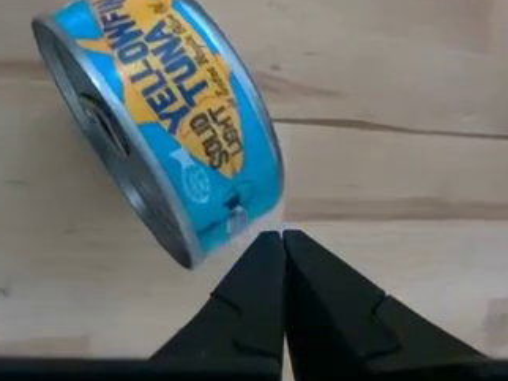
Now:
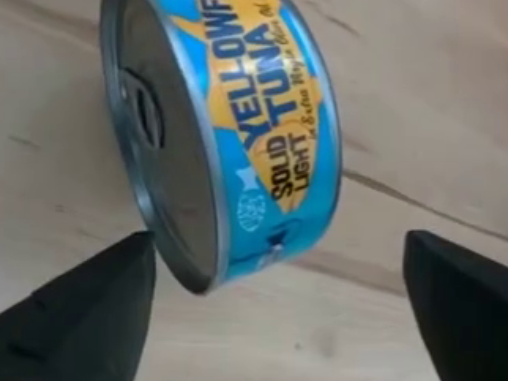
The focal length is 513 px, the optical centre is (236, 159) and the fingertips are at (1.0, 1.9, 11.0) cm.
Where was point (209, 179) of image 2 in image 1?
[148, 169]
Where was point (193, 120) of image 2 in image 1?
[119, 124]
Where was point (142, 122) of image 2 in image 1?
[109, 135]
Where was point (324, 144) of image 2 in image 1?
[245, 108]
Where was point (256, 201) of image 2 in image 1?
[198, 175]
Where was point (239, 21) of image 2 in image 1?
[137, 26]
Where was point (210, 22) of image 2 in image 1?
[112, 35]
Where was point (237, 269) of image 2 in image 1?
[209, 238]
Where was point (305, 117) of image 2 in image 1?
[218, 91]
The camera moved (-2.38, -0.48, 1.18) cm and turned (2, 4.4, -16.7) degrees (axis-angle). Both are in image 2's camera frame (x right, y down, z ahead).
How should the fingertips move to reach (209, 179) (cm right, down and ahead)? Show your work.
In image 1: (148, 169)
Lens distortion: small
Without the rotation = (148, 169) rotated by (-2, -4.4, 16.7) degrees = (106, 155)
Parallax in x = 106 - 209 = -103 px
Pixels from centre = 106 - 236 = -130 px
Depth = (focal length · move right - pixels from centre · move ahead) / parallax = (513 · (-2.38) - (-130) · 1.18) / (-103) = (-1220.94 - (-153.4)) / (-103) = -1067.54 / (-103) = 10.4 cm
Right of the camera = (x - centre x) · depth / focal length = (209 - 236) · 10.4 / 513 = -0.5 cm
Down from the camera = (y - centre y) · depth / focal length = (179 - 159) · 10.4 / 513 = 0.4 cm
From the fingertips = (right, down, depth) - fingertips = (-0.5, 0.4, 10.4) - (1.0, 1.9, 11.0) = (-1.5, -1.5, -0.6) cm
If I closed now, would that point be between the fingertips? maybe
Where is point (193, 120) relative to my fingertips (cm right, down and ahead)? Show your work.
In image 1: (119, 124)
Lens distortion: small
Without the rotation = (119, 124) rotated by (-2, -4.4, 16.7) degrees = (90, 103)
Parallax in x = 90 - 193 = -103 px
Pixels from centre = 90 - 236 = -146 px
Depth = (focal length · move right - pixels from centre · move ahead) / parallax = (513 · (-2.38) - (-146) · 1.18) / (-103) = (-1220.94 - (-172.28)) / (-103) = -1048.66 / (-103) = 10.2 cm
Right of the camera = (x - centre x) · depth / focal length = (193 - 236) · 10.2 / 513 = -0.9 cm
Down from the camera = (y - centre y) · depth / focal length = (120 - 159) · 10.2 / 513 = -0.8 cm
From the fingertips = (right, down, depth) - fingertips = (-0.9, -0.8, 10.2) - (1.0, 1.9, 11.0) = (-1.9, -2.7, -0.8) cm
If I closed now, would that point be between the fingertips? no
